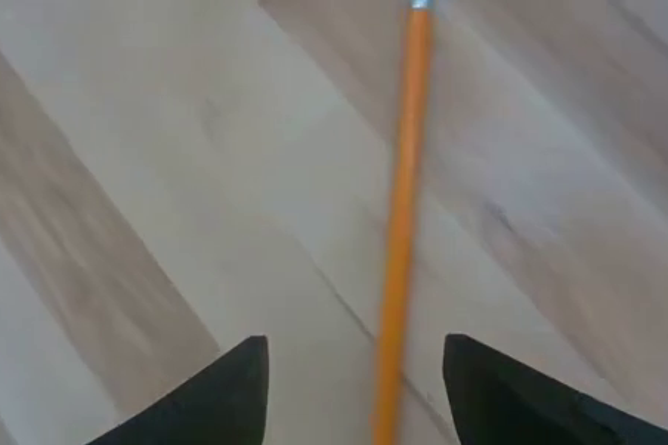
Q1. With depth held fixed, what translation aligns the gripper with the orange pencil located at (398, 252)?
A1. right 1.7 centimetres; up 0.7 centimetres

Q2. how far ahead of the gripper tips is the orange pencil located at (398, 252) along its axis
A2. 4.8 centimetres

